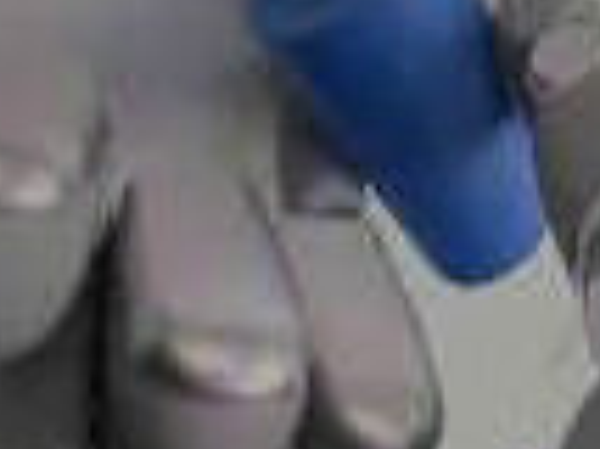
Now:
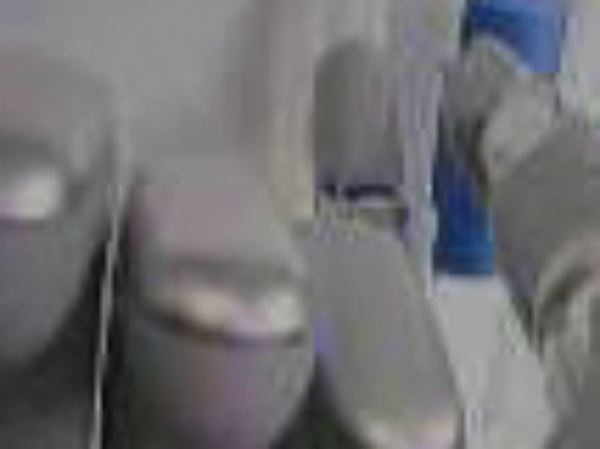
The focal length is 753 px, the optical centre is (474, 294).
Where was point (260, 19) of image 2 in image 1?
out of view
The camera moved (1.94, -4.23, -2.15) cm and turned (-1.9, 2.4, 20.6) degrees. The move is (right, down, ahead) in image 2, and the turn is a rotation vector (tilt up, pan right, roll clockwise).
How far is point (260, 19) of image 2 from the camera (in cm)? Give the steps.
Match in image 1: out of view, so can't triangulate
Depth by eye ≈ 13.8 cm
